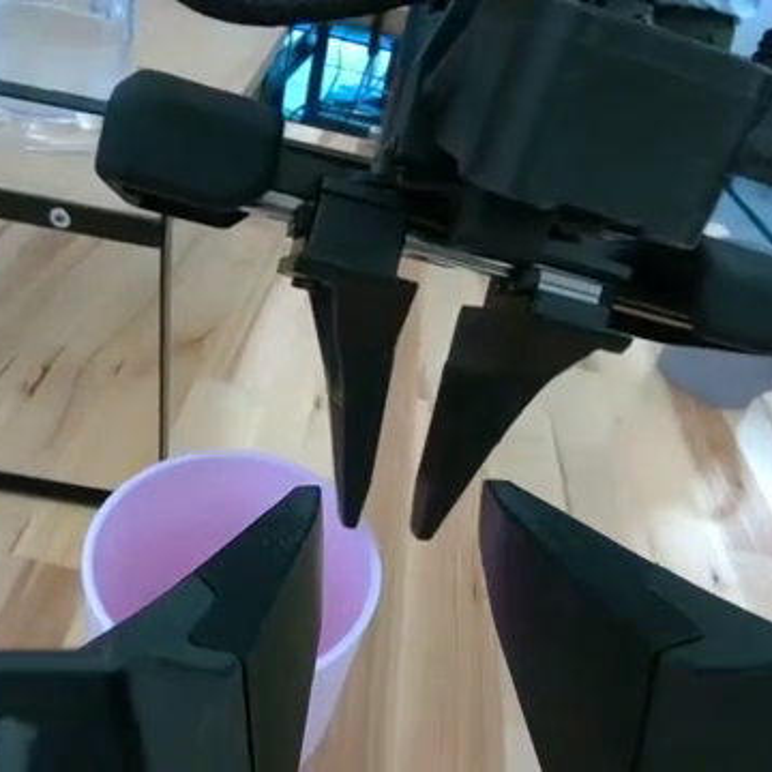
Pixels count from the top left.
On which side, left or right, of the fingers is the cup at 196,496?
It's left for the cup at 196,496.
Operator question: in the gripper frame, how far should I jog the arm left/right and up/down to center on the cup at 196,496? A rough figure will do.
You'd move 0.06 meters to the left and 0.06 meters down.
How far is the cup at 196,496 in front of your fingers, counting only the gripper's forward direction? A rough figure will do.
0.11 meters from the fingertips.
